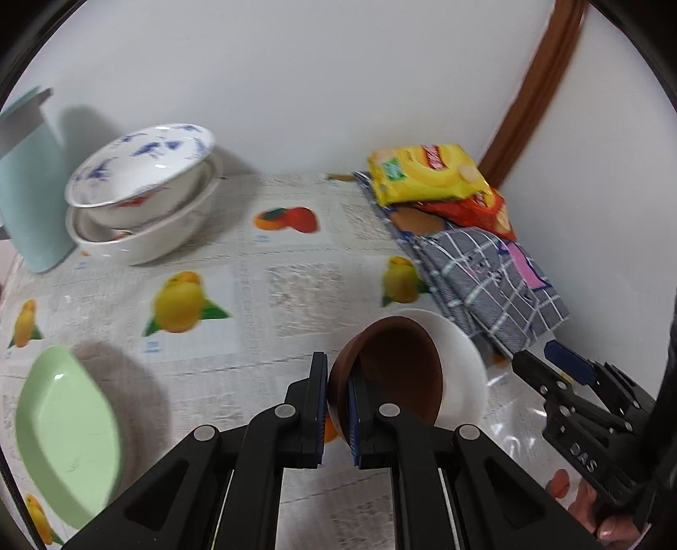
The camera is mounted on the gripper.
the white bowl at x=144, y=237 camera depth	18.0cm
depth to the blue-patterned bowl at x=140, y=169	24.3cm
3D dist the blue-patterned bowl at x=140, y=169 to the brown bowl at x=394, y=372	37.2cm
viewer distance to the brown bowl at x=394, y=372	12.9cm
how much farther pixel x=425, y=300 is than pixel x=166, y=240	9.8cm
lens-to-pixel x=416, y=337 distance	12.4cm
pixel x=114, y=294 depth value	20.2cm
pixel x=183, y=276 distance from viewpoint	23.2cm
